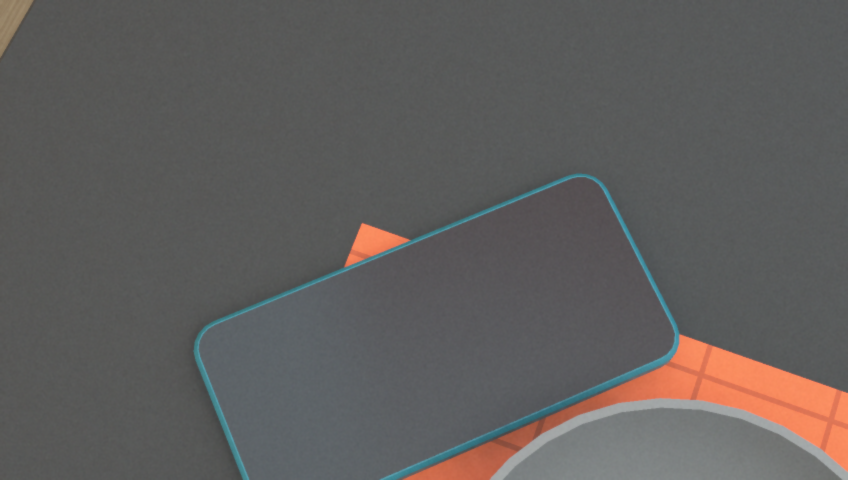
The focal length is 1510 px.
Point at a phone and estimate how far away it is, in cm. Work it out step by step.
Location: (439, 341)
Opposite edges: (225, 434), (644, 262)
Size in the image = sqrt((644 - 225)**2 + (434 - 262)**2) = 453 px
Physical size ~ 15.9 cm
Distance from the camera = focal length * physical size / size in the image = 1510 * 15.9 / 453 = 53.0 cm
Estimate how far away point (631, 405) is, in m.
0.471
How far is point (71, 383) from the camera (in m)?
0.532
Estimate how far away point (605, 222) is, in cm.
54.3
